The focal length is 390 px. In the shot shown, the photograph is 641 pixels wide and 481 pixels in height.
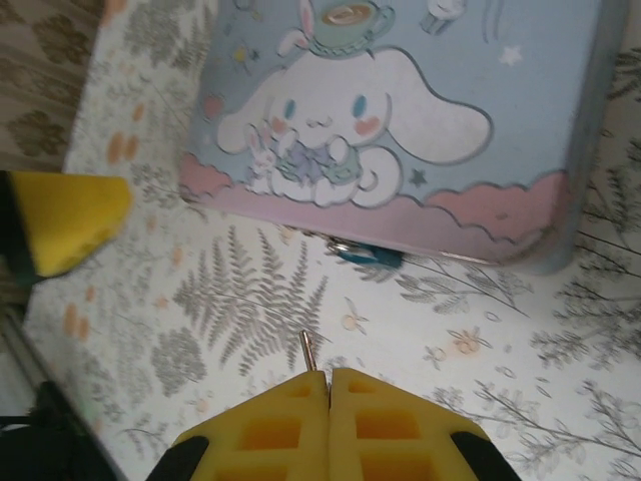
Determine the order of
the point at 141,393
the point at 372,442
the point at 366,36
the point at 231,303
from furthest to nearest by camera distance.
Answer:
the point at 141,393 → the point at 231,303 → the point at 366,36 → the point at 372,442

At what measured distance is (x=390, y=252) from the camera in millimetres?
191

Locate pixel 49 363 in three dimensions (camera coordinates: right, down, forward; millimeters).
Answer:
(-330, 148, 466)

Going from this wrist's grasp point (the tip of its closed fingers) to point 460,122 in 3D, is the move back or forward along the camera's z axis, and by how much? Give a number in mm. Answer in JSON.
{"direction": "forward", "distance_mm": 21}

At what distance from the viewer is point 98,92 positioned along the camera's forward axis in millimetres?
493

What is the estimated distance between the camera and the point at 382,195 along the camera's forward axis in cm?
12.7

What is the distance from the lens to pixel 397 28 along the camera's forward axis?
0.433ft

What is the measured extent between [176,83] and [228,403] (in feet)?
0.958

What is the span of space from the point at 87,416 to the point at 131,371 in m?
0.096

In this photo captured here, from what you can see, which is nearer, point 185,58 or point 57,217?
point 57,217

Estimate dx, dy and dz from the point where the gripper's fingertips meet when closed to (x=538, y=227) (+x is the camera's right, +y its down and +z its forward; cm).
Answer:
(5.3, -3.9, 0.5)

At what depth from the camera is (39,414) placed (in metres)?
0.429

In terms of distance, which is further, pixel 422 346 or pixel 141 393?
pixel 141 393

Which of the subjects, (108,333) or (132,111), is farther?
(132,111)

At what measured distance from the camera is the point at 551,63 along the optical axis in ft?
0.331

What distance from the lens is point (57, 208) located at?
19.9 cm

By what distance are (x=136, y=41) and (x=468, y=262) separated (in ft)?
1.577

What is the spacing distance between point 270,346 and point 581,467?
0.549 ft

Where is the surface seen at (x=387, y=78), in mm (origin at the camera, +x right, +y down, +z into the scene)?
(22, -55, 132)

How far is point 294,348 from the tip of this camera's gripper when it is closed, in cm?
14.8

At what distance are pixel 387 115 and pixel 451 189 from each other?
0.116 feet

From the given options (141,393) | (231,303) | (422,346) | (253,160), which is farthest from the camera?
(141,393)

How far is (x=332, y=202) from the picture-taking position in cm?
13.9

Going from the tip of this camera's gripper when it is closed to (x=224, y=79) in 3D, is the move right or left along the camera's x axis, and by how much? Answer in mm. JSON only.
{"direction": "left", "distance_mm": 49}

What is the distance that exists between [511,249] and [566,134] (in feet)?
0.103

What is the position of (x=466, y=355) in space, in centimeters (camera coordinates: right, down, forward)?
(6.4, 5.2, 17.6)

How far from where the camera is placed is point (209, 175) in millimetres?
187
